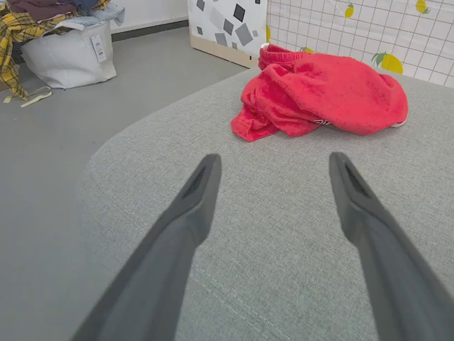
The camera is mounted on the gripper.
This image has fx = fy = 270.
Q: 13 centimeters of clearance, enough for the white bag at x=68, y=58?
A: No
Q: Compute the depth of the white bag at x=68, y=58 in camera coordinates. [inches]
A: Approx. 39.9 inches
